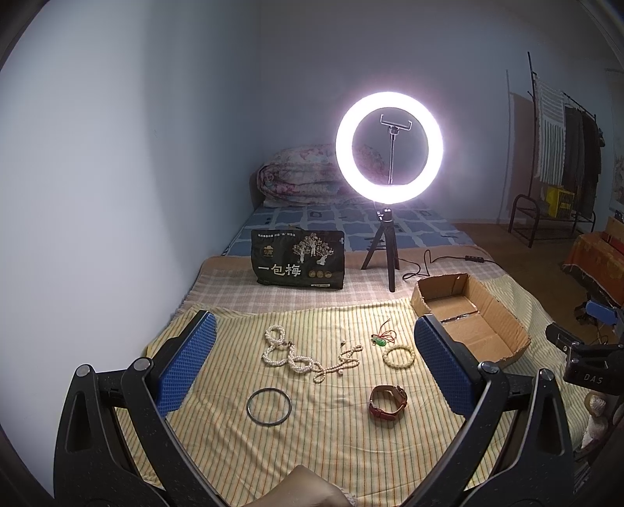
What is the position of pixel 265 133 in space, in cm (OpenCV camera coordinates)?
(-34.7, -82.1, 161.0)

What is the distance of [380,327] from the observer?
0.47 metres

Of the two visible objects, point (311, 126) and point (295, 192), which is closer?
point (295, 192)

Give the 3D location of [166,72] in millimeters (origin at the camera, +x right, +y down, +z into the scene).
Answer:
(-377, -446, 410)

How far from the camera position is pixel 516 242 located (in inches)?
58.79

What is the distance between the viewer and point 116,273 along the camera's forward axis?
1.093 ft

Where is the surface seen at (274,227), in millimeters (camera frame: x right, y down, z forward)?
(-170, -80, 1058)

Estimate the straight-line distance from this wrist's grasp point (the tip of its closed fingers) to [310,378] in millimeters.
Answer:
303

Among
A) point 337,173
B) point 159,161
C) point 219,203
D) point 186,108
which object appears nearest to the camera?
point 159,161

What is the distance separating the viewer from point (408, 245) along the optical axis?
0.84 metres

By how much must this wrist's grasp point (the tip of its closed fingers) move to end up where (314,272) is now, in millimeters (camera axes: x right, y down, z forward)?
(4, 30, 461)

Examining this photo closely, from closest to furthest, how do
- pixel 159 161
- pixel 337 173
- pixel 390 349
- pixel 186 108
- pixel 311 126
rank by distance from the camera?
1. pixel 390 349
2. pixel 159 161
3. pixel 186 108
4. pixel 337 173
5. pixel 311 126

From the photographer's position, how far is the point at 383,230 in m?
0.59

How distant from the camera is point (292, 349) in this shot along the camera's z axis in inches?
16.61

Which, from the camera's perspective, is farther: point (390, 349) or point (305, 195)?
point (305, 195)

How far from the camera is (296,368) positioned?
0.38 meters

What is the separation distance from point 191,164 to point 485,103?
226.6cm

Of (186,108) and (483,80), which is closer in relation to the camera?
(186,108)

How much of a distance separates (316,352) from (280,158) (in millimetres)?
1076

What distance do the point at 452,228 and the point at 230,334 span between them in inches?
39.74

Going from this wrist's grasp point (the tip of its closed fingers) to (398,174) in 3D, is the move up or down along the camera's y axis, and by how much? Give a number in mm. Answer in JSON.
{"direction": "up", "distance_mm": 204}

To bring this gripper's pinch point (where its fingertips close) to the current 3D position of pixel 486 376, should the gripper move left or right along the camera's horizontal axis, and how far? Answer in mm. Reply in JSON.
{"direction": "right", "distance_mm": 59}

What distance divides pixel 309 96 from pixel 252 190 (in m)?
0.85

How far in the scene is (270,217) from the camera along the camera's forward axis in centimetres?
119.7

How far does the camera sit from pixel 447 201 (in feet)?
6.05

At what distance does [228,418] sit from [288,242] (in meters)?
0.42

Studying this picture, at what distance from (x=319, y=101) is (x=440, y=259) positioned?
138.9 cm
